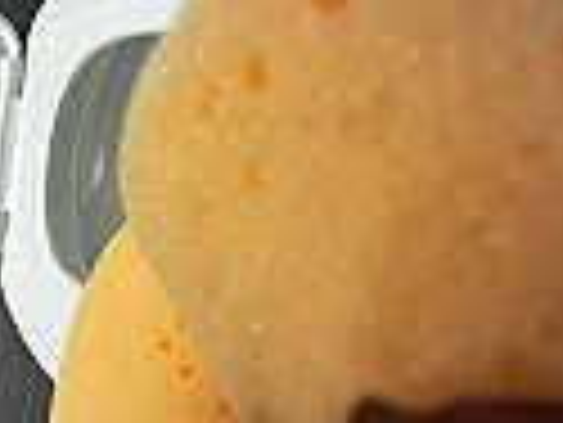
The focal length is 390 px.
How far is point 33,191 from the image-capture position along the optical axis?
0.408 meters

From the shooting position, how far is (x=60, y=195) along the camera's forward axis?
41.9 centimetres

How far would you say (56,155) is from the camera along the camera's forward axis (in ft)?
1.361

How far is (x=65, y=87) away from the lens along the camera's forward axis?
397 millimetres

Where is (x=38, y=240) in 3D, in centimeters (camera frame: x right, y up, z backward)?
(-25.6, -3.1, -39.1)

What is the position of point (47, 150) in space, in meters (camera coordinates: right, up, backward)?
(-0.255, 0.067, -0.407)

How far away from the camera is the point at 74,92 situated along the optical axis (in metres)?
0.408

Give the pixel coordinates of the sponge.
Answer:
(385,204)

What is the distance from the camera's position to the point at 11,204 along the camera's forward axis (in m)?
0.419

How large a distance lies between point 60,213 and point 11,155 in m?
0.096

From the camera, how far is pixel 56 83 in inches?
15.52

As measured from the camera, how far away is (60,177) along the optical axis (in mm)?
422
